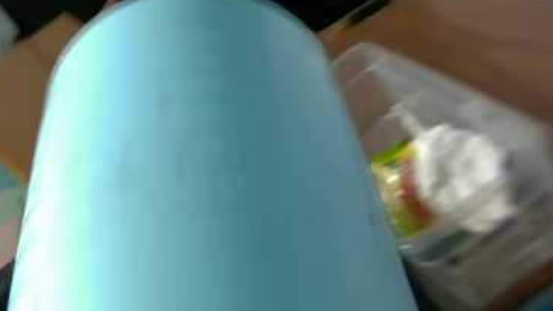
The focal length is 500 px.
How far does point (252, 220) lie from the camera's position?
0.245 feet

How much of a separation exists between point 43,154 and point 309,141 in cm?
5.1

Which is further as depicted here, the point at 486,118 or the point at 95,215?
the point at 486,118

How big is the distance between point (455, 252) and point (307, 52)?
11.94 inches

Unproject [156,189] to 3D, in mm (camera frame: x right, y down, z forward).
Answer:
(-19, 5, 75)

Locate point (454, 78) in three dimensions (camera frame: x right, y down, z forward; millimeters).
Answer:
(211, -95, 635)

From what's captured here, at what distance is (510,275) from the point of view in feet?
1.307

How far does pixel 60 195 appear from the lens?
0.080 meters

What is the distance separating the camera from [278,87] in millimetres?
93

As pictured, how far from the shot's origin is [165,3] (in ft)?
0.331

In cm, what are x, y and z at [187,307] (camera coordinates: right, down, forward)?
(-1.2, 2.0, 6.6)

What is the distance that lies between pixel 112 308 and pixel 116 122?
0.033 meters

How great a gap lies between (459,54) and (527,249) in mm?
339

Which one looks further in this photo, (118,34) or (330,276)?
(118,34)

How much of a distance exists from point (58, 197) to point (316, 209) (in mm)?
43

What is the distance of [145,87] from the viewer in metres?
0.088

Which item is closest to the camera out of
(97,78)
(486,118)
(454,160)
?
(97,78)

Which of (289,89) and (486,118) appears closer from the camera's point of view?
(289,89)

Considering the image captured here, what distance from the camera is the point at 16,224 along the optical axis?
37.58 inches

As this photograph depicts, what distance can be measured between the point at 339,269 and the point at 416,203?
1.346ft

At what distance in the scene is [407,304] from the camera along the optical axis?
0.274 ft

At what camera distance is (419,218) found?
0.468 m

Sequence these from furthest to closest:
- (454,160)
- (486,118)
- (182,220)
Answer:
(454,160) > (486,118) > (182,220)
